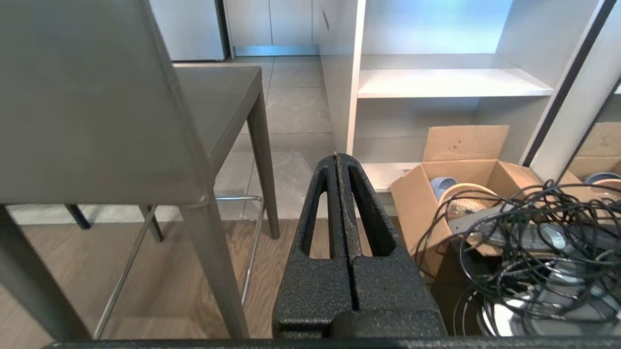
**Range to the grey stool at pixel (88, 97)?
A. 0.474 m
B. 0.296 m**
B

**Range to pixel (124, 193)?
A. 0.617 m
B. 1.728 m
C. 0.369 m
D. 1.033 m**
C

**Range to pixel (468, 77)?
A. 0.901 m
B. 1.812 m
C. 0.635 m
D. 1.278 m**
A

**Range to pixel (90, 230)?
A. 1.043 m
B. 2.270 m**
A

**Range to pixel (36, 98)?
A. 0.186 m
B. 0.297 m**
B

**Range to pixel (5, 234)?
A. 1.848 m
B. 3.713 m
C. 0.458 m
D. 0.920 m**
C

